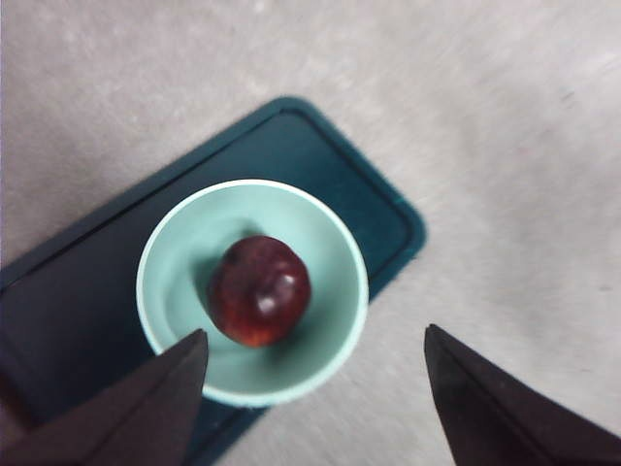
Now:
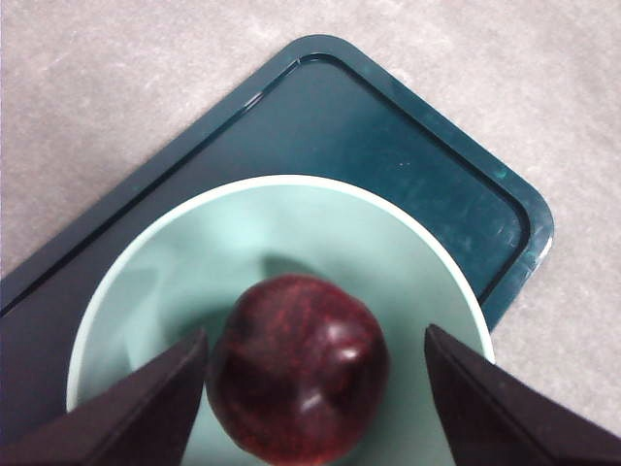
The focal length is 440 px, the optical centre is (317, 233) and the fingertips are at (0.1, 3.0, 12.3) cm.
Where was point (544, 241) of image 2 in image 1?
[420, 245]
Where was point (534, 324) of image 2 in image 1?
[408, 295]
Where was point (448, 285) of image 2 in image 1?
[348, 252]
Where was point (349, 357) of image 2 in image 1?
[288, 280]
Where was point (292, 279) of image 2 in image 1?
[262, 237]
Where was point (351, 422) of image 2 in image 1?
[285, 317]
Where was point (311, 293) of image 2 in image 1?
[272, 244]
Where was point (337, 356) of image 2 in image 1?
[282, 277]
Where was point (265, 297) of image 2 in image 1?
[246, 244]
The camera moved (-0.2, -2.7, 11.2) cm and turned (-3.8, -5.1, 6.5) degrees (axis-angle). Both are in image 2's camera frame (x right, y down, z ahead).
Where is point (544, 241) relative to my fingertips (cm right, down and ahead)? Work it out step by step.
In image 1: (420, 245)
Lens distortion: small
Corrected for the turn = (420, 245) rotated by (3.8, 5.1, -6.5) degrees = (461, 201)
Parallax in x = 461 - 544 = -83 px
Pixels from centre = 461 - 317 = 144 px
Depth = (focal length * move right - pixels from centre * move ahead) / parallax = (440 * (-0.2) - 144 * 11.2) / (-83) = (-88 - 1612.8) / (-83) = -1700.8 / (-83) = 20.5 cm
Right of the camera = (x - centre x) * depth / focal length = (544 - 317) * 20.5 / 440 = 10.6 cm
Down from the camera = (y - centre y) * depth / focal length = (241 - 233) * 20.5 / 440 = 0.4 cm
Offset = (right, down, depth) - fingertips = (10.6, 0.4, 20.5) - (0.1, 3.0, 12.3) = (10.5, -2.6, 8.2) cm
Between the fingers? no
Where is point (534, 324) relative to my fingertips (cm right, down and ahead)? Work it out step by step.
In image 1: (408, 295)
Lens distortion: small
Corrected for the turn = (408, 295) rotated by (3.8, 5.1, -6.5) degrees = (454, 254)
Parallax in x = 454 - 534 = -80 px
Pixels from centre = 454 - 317 = 137 px
Depth = (focal length * move right - pixels from centre * move ahead) / parallax = (440 * (-0.2) - 137 * 11.2) / (-80) = (-88 - 1534.4) / (-80) = -1622.4 / (-80) = 20.3 cm
Right of the camera = (x - centre x) * depth / focal length = (534 - 317) * 20.3 / 440 = 10.0 cm
Down from the camera = (y - centre y) * depth / focal length = (324 - 233) * 20.3 / 440 = 4.2 cm
Offset = (right, down, depth) - fingertips = (10.0, 4.2, 20.3) - (0.1, 3.0, 12.3) = (9.9, 1.2, 8.0) cm
Between the fingers? no
